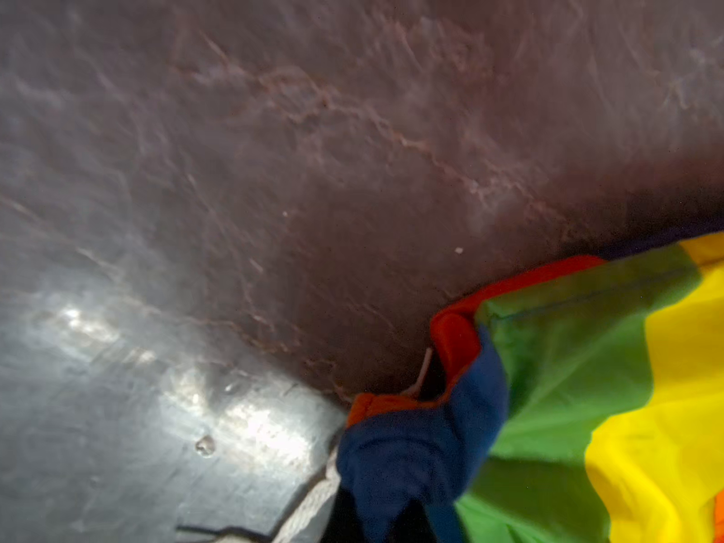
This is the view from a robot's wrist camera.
Could you estimate how far the point at 630,358 is from the camera, in cm? Digits only.
9.1
how far away is the point at 274,253 from the point at 137,201
Measure in cm. Digits only.
2.9
How far away does the point at 341,473 sit from the point where this was shot, in cm? Digits only.
7.5
distance camera the point at 383,376
Measure in cm. Digits only.
9.6
distance camera the point at 137,201
Measure in cm. Digits only.
6.5
Depth comparison between the point at 588,440 and the point at 274,253: which is farther?
point at 588,440
Camera distance of the point at 588,170, in cm? Digits only.
8.9
